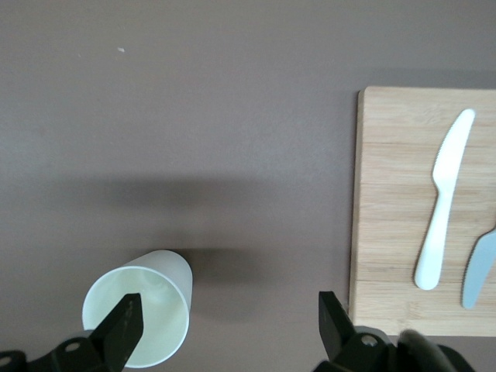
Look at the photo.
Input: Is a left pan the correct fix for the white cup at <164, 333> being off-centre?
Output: Yes
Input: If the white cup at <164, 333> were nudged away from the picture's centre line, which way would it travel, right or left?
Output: Left
